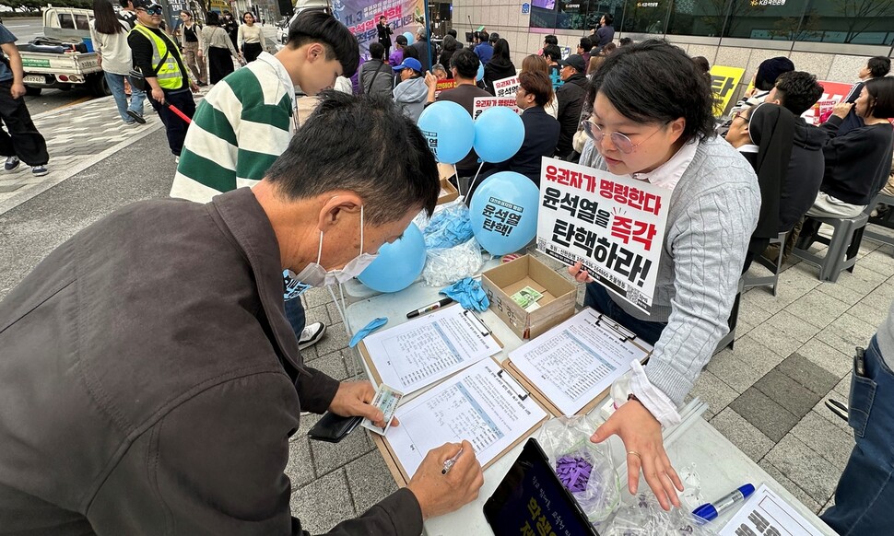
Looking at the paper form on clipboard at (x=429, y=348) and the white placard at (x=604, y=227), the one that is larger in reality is the white placard.
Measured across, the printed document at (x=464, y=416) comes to 17.7 centimetres.
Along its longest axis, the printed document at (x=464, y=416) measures 29.5 centimetres.
